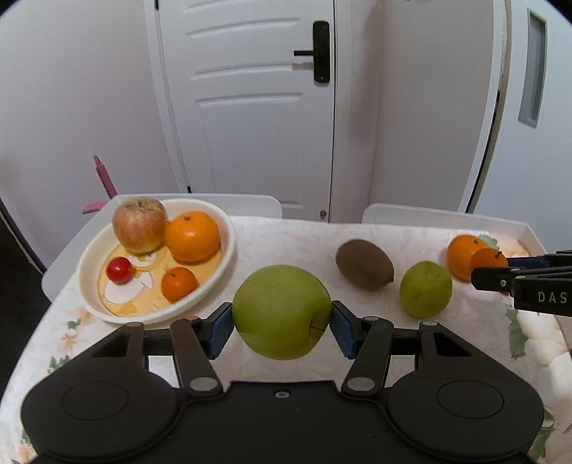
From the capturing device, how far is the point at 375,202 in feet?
3.642

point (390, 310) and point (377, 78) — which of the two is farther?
point (377, 78)

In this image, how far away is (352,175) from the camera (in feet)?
3.982

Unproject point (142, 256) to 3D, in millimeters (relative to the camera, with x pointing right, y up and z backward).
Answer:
(-177, -13, -306)

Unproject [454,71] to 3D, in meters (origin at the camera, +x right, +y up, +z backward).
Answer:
(0.302, 0.307, -0.316)

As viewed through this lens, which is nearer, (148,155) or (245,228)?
(245,228)

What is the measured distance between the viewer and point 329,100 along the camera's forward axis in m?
0.989

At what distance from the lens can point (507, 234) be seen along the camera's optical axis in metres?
0.293

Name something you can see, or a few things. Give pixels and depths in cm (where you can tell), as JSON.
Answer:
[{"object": "red-yellow apple", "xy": [139, 223], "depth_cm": 26.9}, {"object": "cream fruit bowl", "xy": [205, 275]}, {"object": "large green apple", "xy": [281, 311], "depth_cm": 12.3}, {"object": "red cherry tomato", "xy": [119, 270], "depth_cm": 25.9}, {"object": "table", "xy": [292, 246], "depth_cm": 31.6}, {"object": "small tangerine", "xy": [178, 283], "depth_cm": 23.5}]

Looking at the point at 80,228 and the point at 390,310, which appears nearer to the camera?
the point at 390,310

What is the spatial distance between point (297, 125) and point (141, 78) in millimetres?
752

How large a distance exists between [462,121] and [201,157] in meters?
1.190

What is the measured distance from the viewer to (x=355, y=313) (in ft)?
0.799

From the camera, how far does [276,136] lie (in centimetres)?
113.6

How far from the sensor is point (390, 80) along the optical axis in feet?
2.454

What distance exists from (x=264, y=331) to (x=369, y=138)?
1152 millimetres

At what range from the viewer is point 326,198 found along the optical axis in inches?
52.00

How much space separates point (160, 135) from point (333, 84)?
844 mm
